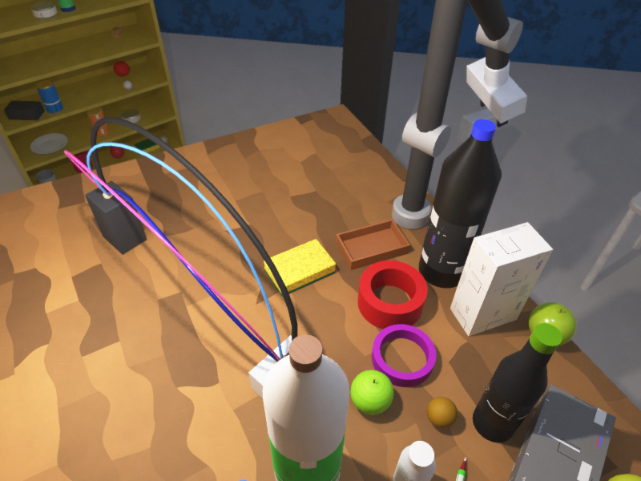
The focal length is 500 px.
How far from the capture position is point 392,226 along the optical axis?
98.2 centimetres

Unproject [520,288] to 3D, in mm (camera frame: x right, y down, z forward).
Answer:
(306, 73, 770)

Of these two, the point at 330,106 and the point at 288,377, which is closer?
the point at 288,377

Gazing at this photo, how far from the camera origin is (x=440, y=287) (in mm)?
896

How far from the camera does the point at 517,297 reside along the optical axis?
0.79 meters

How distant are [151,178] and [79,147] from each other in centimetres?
140.9

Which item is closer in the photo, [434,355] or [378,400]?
[378,400]

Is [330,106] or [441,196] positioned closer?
[441,196]

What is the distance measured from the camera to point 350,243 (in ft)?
3.16

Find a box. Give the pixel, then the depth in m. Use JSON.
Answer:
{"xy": [499, 277], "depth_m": 0.722}

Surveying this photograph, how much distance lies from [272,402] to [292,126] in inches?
34.09

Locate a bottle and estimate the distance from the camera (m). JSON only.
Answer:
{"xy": [460, 206], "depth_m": 0.755}

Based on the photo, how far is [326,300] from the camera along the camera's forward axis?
0.87 metres

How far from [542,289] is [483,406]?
147.6 cm

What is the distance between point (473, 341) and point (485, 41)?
1.800ft

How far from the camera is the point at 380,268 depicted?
861mm

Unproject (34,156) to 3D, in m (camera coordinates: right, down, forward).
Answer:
(-1.260, -0.369, 2.216)

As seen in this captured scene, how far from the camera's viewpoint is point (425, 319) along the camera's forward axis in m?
0.85

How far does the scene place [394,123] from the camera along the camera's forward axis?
278.2 centimetres
